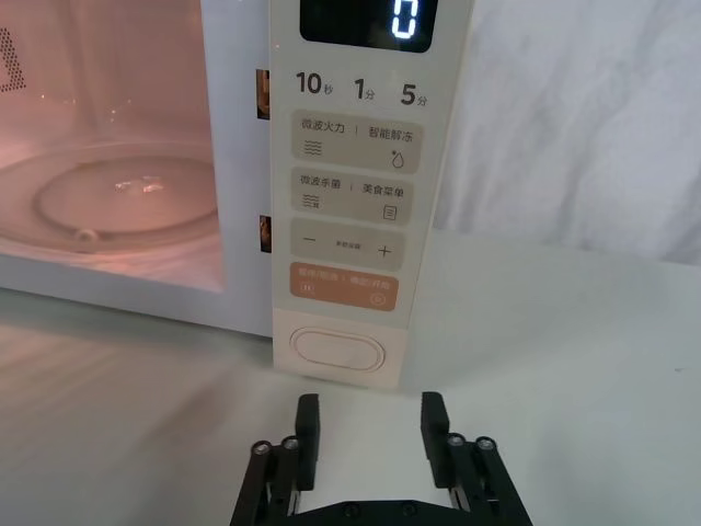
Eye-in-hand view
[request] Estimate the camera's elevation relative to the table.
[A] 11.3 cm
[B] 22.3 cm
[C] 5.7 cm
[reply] [B]
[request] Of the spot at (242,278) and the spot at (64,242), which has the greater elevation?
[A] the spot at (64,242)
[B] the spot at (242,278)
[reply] [B]
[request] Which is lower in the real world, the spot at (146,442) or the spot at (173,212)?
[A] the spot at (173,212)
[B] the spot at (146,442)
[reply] [B]
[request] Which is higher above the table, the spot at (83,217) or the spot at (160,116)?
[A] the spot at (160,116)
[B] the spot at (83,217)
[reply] [A]
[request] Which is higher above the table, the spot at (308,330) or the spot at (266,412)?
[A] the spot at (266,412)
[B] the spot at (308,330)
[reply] [B]
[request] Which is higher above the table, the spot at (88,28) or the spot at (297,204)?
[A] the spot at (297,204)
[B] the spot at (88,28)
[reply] [B]
